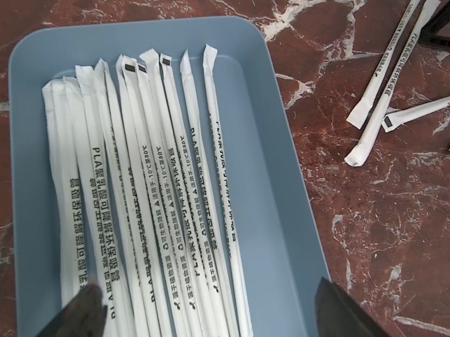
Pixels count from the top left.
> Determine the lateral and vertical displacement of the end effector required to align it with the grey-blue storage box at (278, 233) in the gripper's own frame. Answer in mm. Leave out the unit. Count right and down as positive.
54, 76
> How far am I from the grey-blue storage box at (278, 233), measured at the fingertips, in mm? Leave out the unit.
140
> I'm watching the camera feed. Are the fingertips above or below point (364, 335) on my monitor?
above
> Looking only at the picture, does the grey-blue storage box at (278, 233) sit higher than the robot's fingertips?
yes
